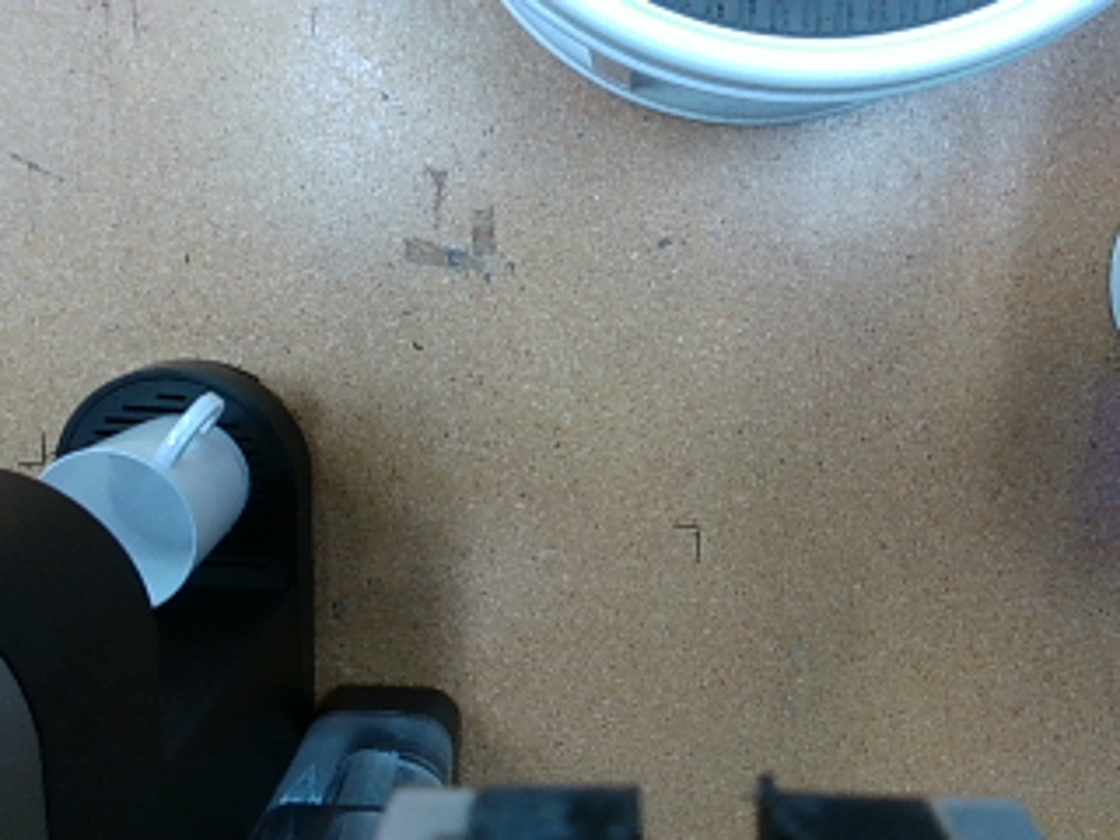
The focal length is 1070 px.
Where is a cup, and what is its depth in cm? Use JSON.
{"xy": [166, 481], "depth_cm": 44.6}
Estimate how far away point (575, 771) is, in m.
0.59
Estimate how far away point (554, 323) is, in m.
0.53
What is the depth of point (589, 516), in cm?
55.6
